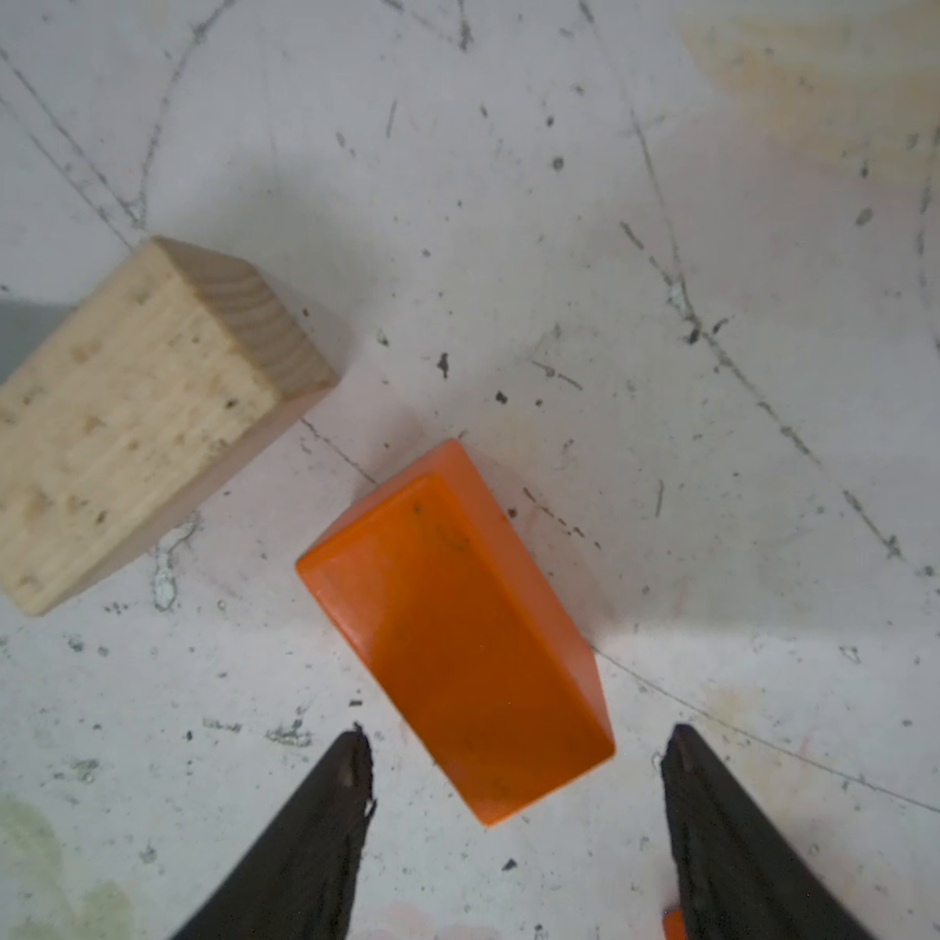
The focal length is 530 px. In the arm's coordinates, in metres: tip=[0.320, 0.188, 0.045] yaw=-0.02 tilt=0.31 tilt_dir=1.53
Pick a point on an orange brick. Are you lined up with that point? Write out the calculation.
Orange brick: pixel (457, 626)
Where the gripper would land: (513, 761)
Offset right in the picture ≈ -0.010 m
Offset up in the picture ≈ 0.026 m
Picture right, in the arm's axes = (cos(yaw), sin(yaw)) = (cos(-0.02), sin(-0.02)) = (1.000, -0.020)
Picture up, in the arm's axes = (-sin(yaw), cos(yaw)) = (0.020, 1.000)
Move = offset right * picture right + offset up * picture up = -0.010 * (1.000, -0.020) + 0.026 * (0.020, 1.000) = (-0.009, 0.026) m
Target = tip + move = (0.320, 0.188) + (-0.009, 0.026) = (0.311, 0.214) m
Distance to move = sqrt((-0.009)^2 + 0.026^2) = 0.028 m
Lined up (within 0.02 m)? 0.028 >= 0.02, so no
